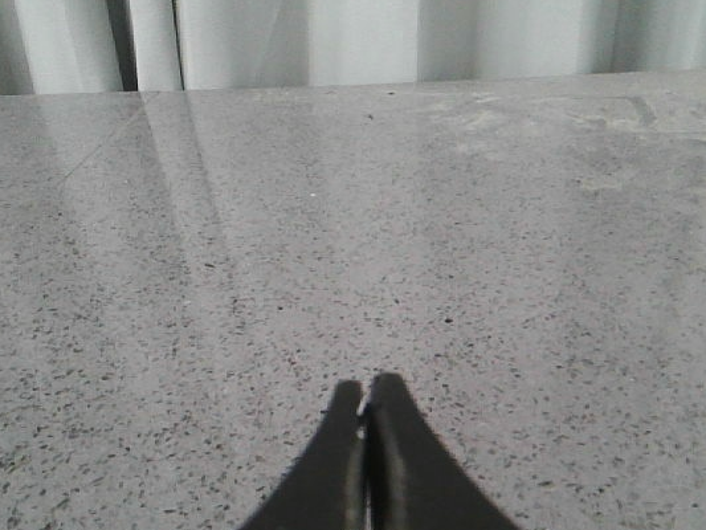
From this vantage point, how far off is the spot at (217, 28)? The depth is 62 cm.
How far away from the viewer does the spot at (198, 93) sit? Somewhere near 63 cm.
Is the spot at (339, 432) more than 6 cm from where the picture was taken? yep
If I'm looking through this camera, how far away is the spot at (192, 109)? I'd say 58 cm.
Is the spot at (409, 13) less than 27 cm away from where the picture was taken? nope
